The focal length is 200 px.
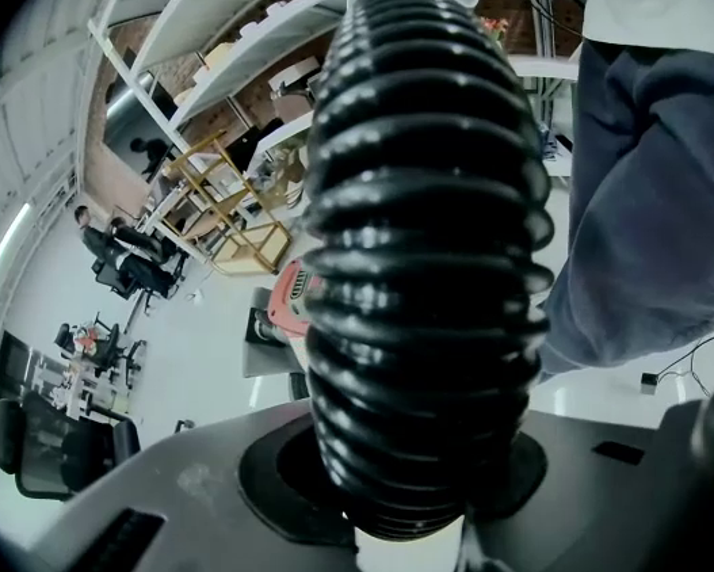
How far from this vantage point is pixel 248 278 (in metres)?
1.38

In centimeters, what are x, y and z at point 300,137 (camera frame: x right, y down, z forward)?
(-46.7, -113.5, 139.5)

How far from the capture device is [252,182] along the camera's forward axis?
3.871 ft

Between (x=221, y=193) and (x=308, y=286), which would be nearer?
(x=308, y=286)

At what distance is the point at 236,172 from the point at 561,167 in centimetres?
154.3

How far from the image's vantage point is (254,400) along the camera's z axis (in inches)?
32.82

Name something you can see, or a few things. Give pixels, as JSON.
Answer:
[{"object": "hose", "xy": [424, 246]}]

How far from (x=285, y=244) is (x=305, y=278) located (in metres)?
1.06

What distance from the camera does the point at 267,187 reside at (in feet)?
3.81

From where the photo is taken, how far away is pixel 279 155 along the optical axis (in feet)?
4.23

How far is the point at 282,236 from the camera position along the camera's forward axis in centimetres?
127.5

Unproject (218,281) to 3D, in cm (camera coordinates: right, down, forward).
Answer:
(-116.4, -4.4, 160.9)

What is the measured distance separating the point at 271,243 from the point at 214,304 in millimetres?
728

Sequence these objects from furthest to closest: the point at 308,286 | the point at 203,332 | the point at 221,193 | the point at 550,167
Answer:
the point at 203,332 → the point at 221,193 → the point at 550,167 → the point at 308,286

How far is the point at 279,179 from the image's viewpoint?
3.796 feet

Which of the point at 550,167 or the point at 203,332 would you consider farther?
the point at 203,332

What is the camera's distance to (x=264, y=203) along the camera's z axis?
132.0 centimetres

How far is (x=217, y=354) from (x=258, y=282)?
1.673 ft
